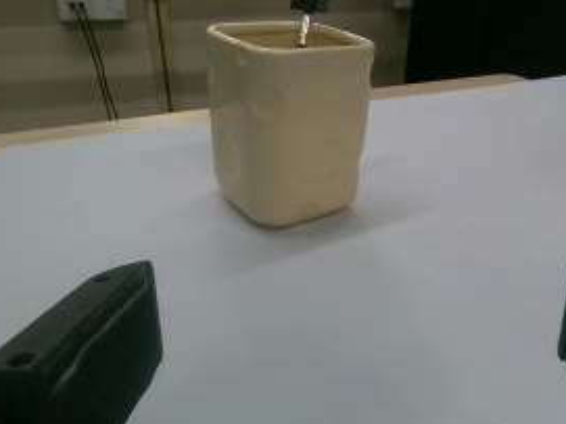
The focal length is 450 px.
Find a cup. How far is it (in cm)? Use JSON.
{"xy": [291, 118], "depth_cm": 24.6}
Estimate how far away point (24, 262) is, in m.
0.252
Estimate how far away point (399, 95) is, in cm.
61.7
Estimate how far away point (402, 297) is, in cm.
24.6
